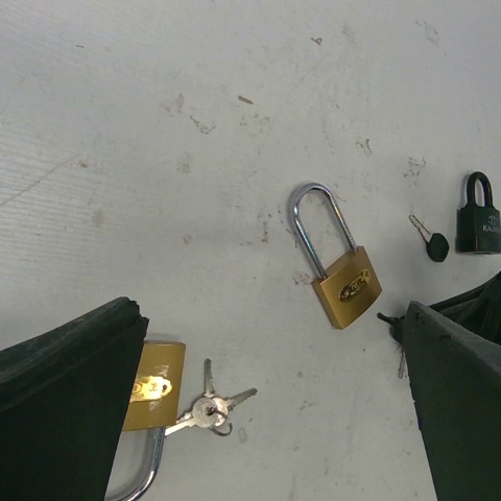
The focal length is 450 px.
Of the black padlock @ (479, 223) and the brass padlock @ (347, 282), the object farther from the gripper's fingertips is the black padlock.
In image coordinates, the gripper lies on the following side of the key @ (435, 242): left.
